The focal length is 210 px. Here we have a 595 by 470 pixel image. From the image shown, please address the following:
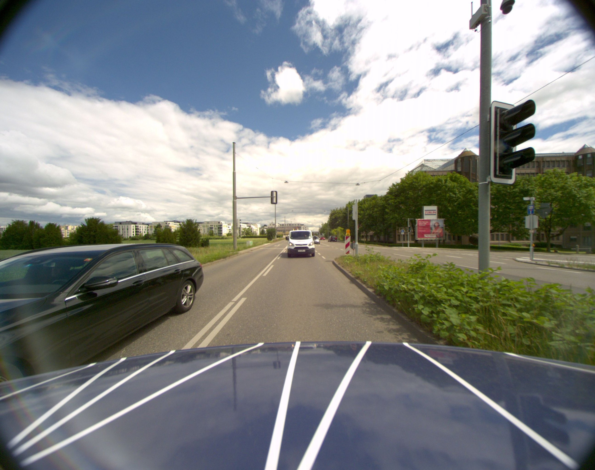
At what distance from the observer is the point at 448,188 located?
3420 centimetres

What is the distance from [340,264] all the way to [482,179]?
673cm

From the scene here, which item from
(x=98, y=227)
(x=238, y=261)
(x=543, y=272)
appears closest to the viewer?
(x=543, y=272)

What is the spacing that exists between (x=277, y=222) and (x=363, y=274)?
55.3 meters

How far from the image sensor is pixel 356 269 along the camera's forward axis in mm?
7652

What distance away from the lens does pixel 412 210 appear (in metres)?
38.9

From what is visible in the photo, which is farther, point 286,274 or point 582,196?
point 582,196

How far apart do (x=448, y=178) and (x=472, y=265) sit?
99.3 feet

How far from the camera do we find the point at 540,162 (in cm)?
5351

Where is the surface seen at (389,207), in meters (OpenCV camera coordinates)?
(19.74, -6.51, 45.25)

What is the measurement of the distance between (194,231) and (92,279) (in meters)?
33.4

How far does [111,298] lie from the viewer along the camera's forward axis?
2.59 meters

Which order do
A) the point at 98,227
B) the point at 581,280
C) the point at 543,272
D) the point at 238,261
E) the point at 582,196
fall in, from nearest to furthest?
the point at 581,280 < the point at 543,272 < the point at 238,261 < the point at 582,196 < the point at 98,227

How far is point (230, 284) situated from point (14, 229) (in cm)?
5171

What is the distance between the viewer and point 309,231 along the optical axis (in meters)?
16.7

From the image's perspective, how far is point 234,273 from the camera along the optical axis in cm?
964

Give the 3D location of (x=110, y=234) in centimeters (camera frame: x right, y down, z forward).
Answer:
(-3040, -44, 3383)

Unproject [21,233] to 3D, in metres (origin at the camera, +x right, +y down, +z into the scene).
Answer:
(-45.80, -0.64, 34.53)

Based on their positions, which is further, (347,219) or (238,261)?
(347,219)

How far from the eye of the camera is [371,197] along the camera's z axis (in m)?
49.3

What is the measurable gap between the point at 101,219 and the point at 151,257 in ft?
141

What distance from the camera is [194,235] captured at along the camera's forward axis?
3268 cm

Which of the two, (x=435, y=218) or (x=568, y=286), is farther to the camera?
(x=435, y=218)
